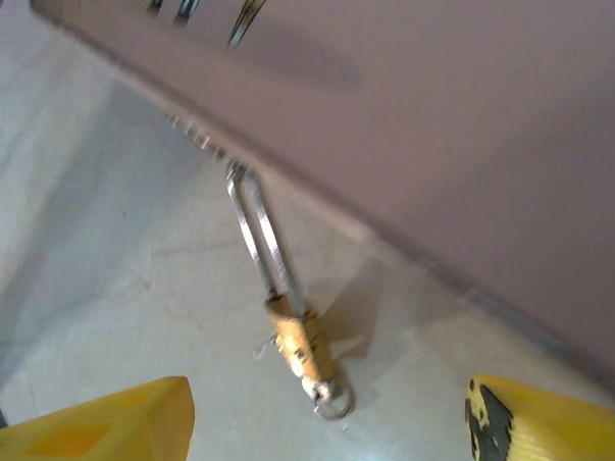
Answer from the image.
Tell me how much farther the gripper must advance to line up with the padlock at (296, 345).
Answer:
4.9 cm.
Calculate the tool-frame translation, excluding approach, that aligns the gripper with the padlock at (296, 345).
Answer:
Left: 1.1 cm; down: 2.5 cm.
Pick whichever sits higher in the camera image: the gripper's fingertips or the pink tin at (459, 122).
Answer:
The pink tin at (459, 122).
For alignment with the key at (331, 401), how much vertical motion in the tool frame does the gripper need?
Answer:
Down: 4.9 cm.
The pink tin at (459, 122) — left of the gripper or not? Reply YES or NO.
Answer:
NO.
